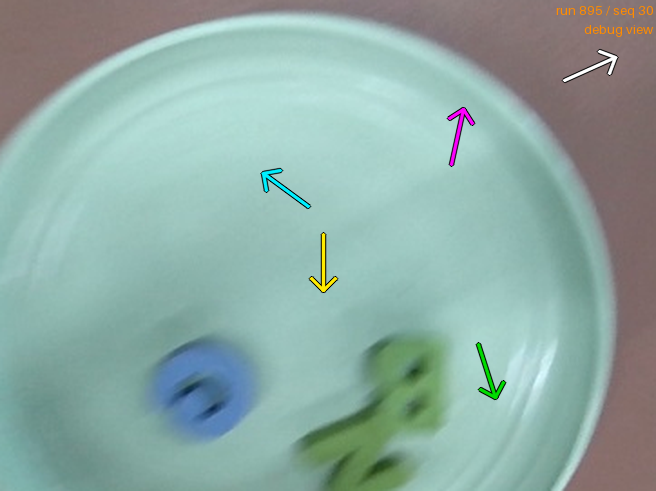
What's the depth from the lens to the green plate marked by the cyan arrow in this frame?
21.7 centimeters
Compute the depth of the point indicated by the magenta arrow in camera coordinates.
21.0 centimeters
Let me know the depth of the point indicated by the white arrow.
22.5 centimeters
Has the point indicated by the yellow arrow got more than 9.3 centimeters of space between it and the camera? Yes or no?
yes
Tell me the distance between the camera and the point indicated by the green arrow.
23.6 centimeters
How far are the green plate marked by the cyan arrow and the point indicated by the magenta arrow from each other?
6.2 centimeters
